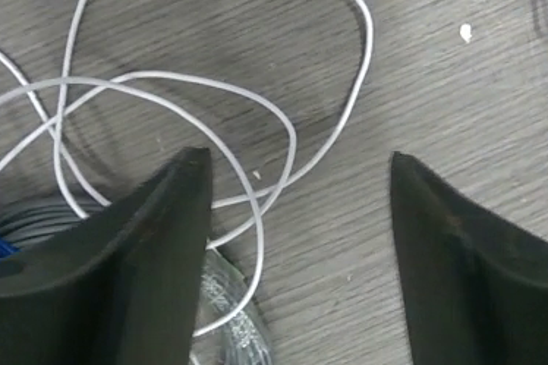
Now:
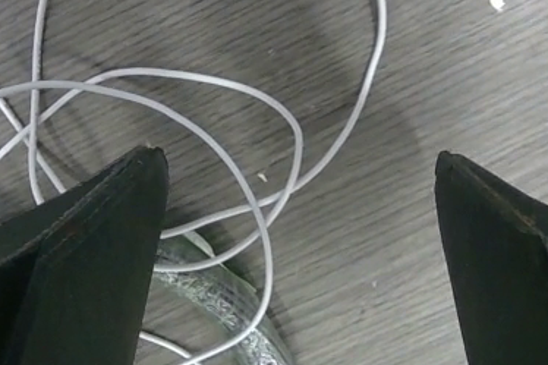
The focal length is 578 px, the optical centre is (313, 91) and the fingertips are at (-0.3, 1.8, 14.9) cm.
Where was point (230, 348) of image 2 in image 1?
[218, 327]
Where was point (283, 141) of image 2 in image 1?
[277, 143]
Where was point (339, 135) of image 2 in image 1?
[326, 140]
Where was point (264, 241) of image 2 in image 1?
[258, 230]
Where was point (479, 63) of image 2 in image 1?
[449, 85]
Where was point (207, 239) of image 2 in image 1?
[207, 229]
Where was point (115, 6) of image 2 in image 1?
[141, 16]
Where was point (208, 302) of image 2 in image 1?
[203, 283]
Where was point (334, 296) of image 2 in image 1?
[313, 288]
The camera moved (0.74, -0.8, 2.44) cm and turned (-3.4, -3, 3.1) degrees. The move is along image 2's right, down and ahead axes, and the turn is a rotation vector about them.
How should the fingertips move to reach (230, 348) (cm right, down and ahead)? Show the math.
Match in image 1: (218, 327)
Lens distortion: small
Without the rotation = (218, 327) rotated by (3.4, 3, -3.1) degrees = (262, 290)
Shift in y = 290 - 348 = -58 px
Pixels from centre = 290 - 91 = 199 px
Depth = (focal length * move down - pixels from centre * move ahead) / shift = (578 * (-0.8) - 199 * 2.44) / (-58) = (-462.4 - 485.56) / (-58) = -947.96 / (-58) = 16.3 cm
Right of the camera = (x - centre x) * depth / focal length = (230 - 313) * 16.3 / 578 = -2.3 cm
Down from the camera = (y - centre y) * depth / focal length = (348 - 91) * 16.3 / 578 = 7.2 cm
From the fingertips = (right, down, depth) - fingertips = (-2.3, 7.2, 16.3) - (-0.3, 1.8, 14.9) = (-2.0, 5.4, 1.4) cm
If I closed now, would that point be between the fingertips? no
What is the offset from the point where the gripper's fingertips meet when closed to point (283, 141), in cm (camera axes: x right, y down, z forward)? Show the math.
Match in image 1: (277, 143)
Lens distortion: small
Without the rotation = (277, 143) rotated by (3.4, 3, -3.1) degrees = (309, 110)
Shift in y = 110 - 141 = -31 px
Pixels from centre = 110 - 91 = 19 px
Depth = (focal length * move down - pixels from centre * move ahead) / shift = (578 * (-0.8) - 19 * 2.44) / (-31) = (-462.4 - 46.36) / (-31) = -508.76 / (-31) = 16.4 cm
Right of the camera = (x - centre x) * depth / focal length = (283 - 313) * 16.4 / 578 = -0.9 cm
Down from the camera = (y - centre y) * depth / focal length = (141 - 91) * 16.4 / 578 = 1.4 cm
From the fingertips = (right, down, depth) - fingertips = (-0.9, 1.4, 16.4) - (-0.3, 1.8, 14.9) = (-0.6, -0.4, 1.5) cm
If I closed now, would that point be between the fingertips? maybe
